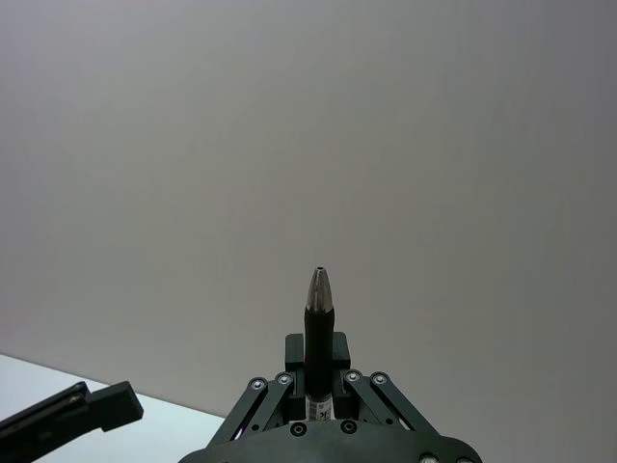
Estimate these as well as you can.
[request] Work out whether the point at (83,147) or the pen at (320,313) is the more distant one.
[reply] the point at (83,147)
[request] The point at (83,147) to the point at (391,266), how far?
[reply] ~40.8 cm
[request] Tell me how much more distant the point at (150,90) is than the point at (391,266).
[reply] ~6.3 cm
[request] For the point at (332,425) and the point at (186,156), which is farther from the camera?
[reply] the point at (186,156)
